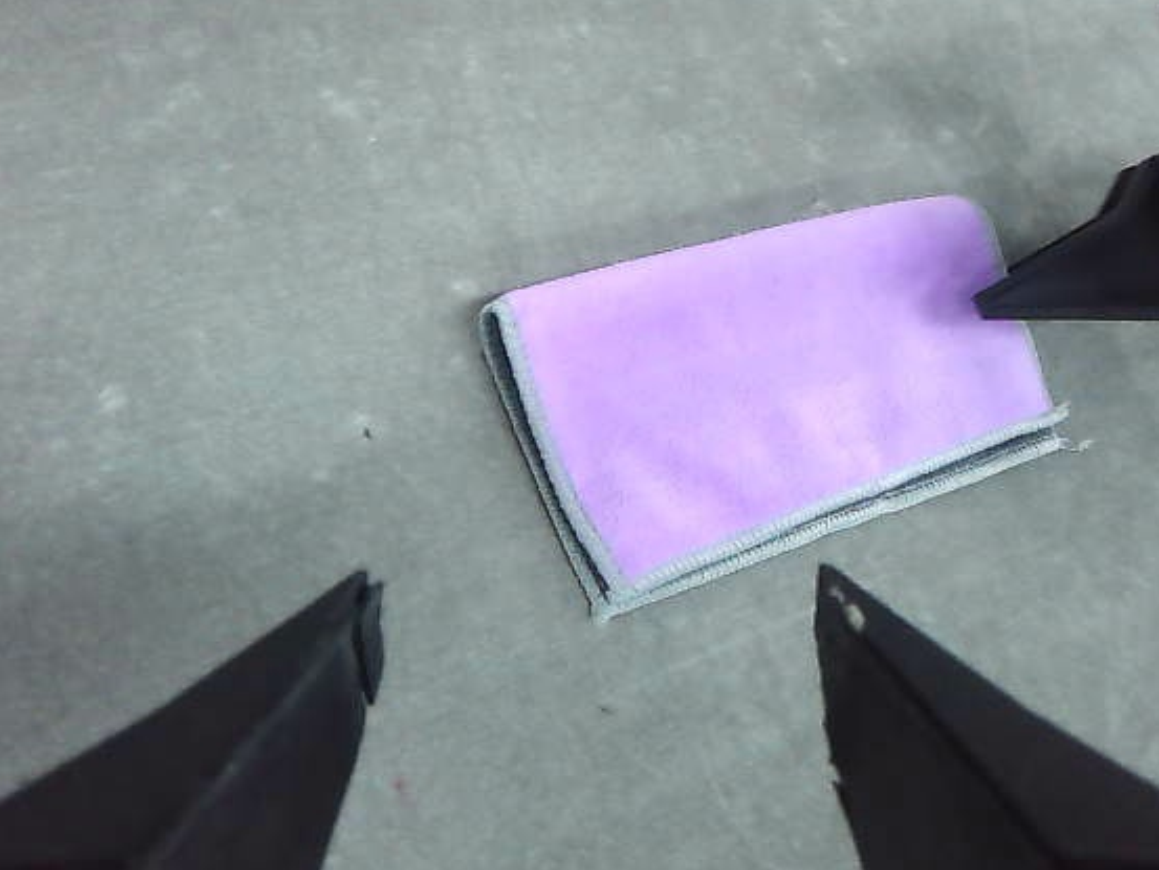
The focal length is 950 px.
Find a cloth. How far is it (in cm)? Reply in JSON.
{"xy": [724, 403], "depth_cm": 36.4}
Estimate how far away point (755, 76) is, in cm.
45.9
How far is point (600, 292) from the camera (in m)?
0.358
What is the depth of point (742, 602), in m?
0.344
